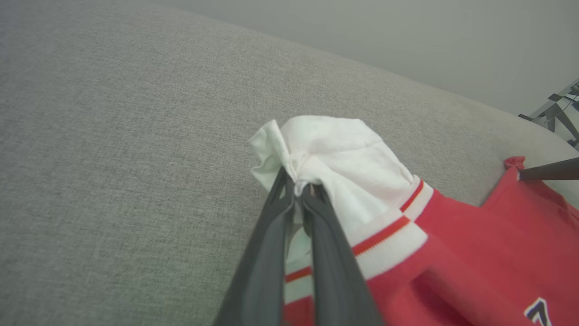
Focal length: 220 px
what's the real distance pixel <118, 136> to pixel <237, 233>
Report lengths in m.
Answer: Around 0.103 metres.
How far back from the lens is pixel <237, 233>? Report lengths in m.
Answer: Around 0.129 metres.
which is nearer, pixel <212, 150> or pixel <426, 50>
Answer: Pixel <212, 150>.
